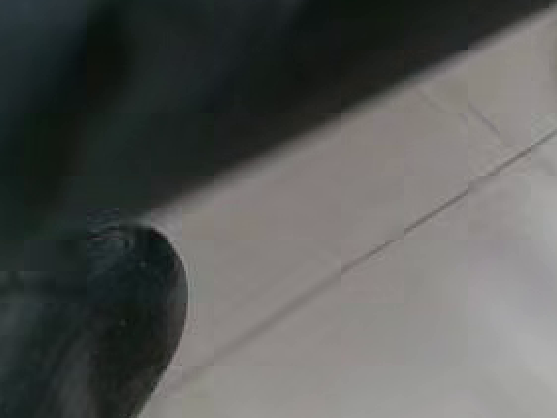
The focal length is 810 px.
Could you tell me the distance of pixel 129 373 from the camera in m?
0.08

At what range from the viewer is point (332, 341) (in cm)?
84.1

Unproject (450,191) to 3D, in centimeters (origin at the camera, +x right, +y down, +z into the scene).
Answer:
(20.2, -2.0, 92.6)

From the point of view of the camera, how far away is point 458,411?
31.53 inches

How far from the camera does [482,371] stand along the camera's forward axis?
0.82m

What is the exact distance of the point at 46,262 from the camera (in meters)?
0.08

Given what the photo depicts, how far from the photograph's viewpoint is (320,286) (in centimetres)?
87.2

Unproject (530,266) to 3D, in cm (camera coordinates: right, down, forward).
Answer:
(27.7, 6.4, 86.8)

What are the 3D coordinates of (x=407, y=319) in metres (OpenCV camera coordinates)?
(0.137, 0.118, 0.847)

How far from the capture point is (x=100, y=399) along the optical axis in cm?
7.5

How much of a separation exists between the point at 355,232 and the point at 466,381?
0.20 meters

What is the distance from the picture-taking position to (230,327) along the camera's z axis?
0.85m

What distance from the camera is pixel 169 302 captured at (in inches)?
3.74
